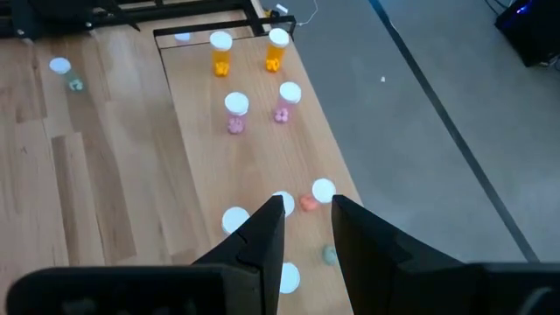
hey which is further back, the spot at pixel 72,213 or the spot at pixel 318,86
The spot at pixel 318,86 is farther.
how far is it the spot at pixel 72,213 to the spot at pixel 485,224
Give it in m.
About 1.83 m, straight-line.
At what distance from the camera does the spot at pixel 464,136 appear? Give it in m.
The spot at pixel 464,136 sits about 1.74 m away.
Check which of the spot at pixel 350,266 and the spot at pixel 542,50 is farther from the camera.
That would be the spot at pixel 542,50.
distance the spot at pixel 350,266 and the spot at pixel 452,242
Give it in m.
It's about 1.67 m.
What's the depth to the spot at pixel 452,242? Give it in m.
Somewhere near 1.46 m.
